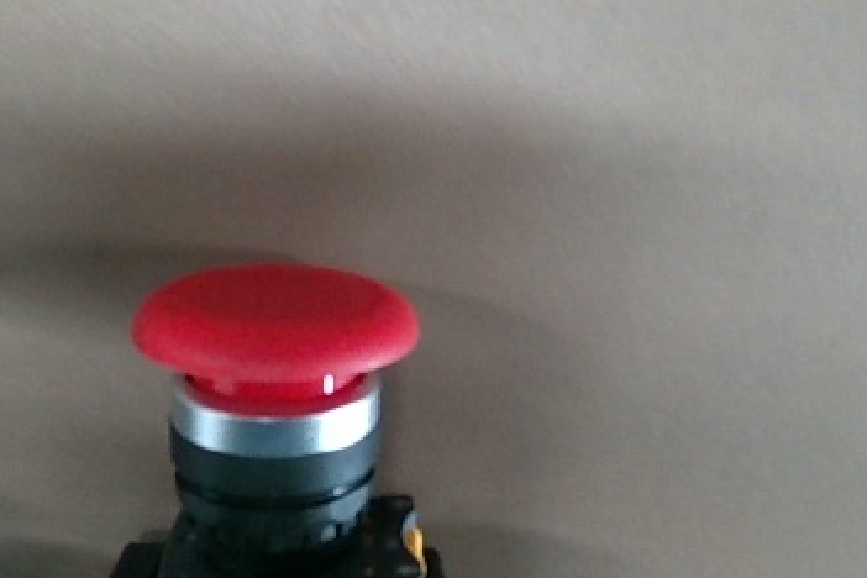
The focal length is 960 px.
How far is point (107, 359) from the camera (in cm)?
15.1
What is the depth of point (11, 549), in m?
0.158
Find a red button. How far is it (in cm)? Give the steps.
Pixel: (263, 334)
Edges: (134, 338), (416, 338)
Span in the image = 416 - 134 = 282 px
Real span ≈ 3.7 cm
Distance = focal length × real span / span in the image = 960 × 3.7 / 282 = 12.6 cm
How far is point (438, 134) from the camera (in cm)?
14.4
